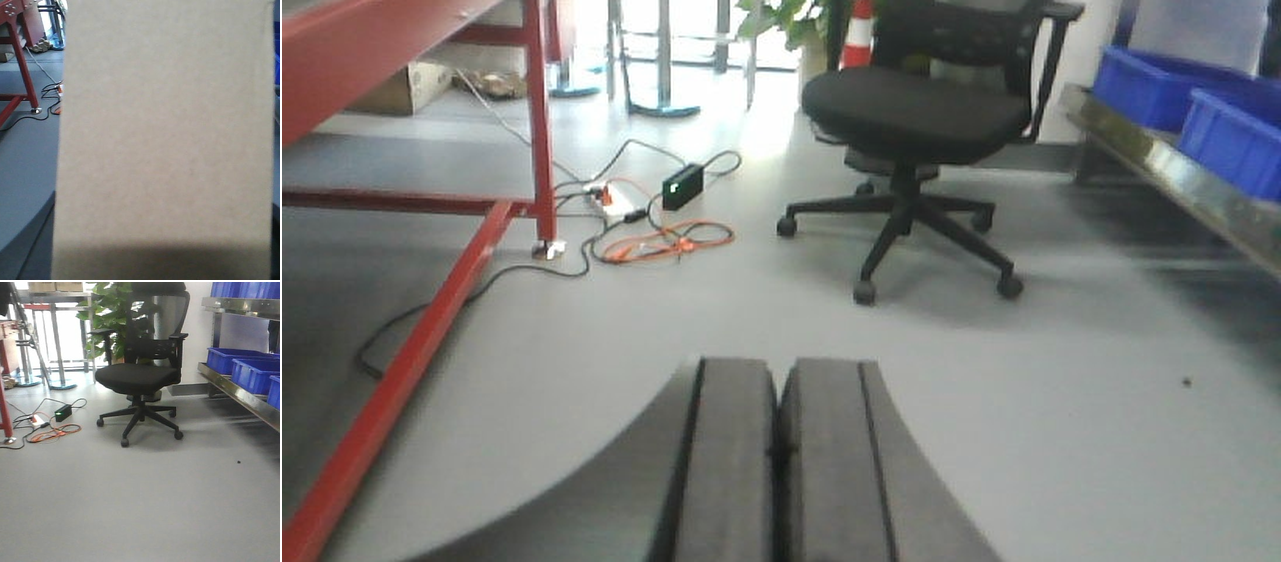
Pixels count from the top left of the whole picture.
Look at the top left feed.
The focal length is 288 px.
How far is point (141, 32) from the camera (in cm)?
7.4
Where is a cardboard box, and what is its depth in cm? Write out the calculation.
Location: (165, 140)
Edge pixels: (59, 138), (273, 141)
Size in the image = sqrt((273 - 59)^2 + (141 - 138)^2) = 214 px
Real size ≈ 5.3 cm
Depth = focal length * real size / size in the image = 288 * 5.3 / 214 = 7.1 cm
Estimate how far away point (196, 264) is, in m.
0.07
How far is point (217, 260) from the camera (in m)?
0.07
